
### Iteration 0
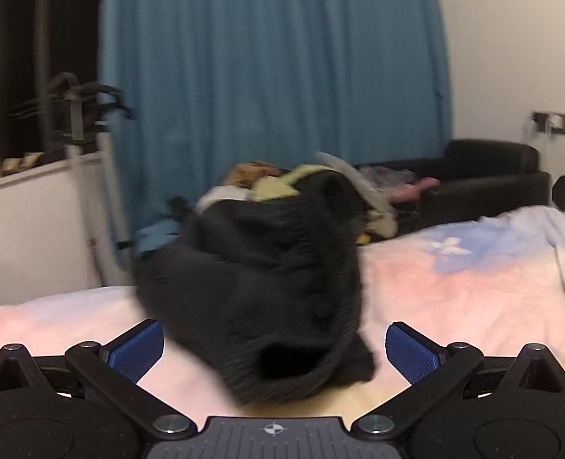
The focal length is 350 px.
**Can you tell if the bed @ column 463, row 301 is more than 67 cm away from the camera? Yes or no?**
No.

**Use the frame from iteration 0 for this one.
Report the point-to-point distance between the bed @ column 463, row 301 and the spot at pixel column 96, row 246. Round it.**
Approximately 124 cm.

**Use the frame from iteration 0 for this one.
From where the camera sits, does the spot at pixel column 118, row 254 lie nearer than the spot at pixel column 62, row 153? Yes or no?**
Yes.


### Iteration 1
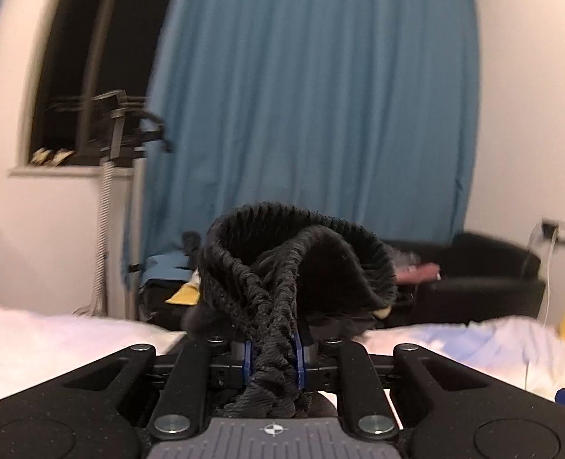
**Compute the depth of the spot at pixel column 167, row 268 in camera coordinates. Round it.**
Approximately 130 cm.

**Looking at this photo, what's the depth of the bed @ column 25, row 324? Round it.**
Approximately 42 cm.

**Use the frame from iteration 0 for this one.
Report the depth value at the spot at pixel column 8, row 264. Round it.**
Approximately 132 cm.

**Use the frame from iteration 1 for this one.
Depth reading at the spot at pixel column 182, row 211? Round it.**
Approximately 148 cm.

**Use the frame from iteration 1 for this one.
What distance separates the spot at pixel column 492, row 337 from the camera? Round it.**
Approximately 59 cm.

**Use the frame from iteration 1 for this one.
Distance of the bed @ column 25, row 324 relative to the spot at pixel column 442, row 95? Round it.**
Approximately 198 cm.

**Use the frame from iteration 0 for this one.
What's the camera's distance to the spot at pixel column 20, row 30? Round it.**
Approximately 116 cm.

